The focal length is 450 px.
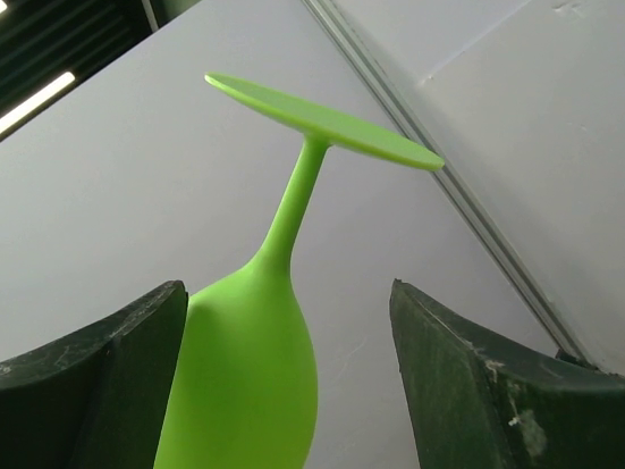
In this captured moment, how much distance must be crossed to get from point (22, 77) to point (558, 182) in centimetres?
296.5

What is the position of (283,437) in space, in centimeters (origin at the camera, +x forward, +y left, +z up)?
(15.0, 1.0, -6.9)

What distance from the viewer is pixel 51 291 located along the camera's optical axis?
2.269ft

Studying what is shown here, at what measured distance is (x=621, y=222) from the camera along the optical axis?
54.4 cm

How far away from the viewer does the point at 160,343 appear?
11.9 cm

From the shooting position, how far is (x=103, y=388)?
84mm

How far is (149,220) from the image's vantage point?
717 millimetres

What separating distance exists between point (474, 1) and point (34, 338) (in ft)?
2.556

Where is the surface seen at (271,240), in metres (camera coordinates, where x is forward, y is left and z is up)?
(0.150, 0.014, -0.002)

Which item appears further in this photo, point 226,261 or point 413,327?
point 226,261

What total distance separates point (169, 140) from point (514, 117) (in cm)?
51.4

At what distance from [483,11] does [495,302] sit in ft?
1.658

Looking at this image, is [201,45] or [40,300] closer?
[40,300]

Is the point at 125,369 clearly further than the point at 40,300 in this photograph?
No

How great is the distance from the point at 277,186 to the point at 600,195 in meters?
0.456

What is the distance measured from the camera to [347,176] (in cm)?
77.8

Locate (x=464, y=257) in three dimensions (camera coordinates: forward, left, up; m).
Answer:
(0.809, -0.272, -0.041)

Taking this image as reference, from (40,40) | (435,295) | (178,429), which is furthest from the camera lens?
(40,40)

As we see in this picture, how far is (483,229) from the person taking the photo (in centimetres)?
79.3

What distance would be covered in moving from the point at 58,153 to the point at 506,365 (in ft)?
2.548

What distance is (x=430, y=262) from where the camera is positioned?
799 mm

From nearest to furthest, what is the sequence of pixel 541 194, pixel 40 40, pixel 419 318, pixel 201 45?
1. pixel 419 318
2. pixel 541 194
3. pixel 201 45
4. pixel 40 40

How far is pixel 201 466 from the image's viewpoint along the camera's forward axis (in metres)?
0.142
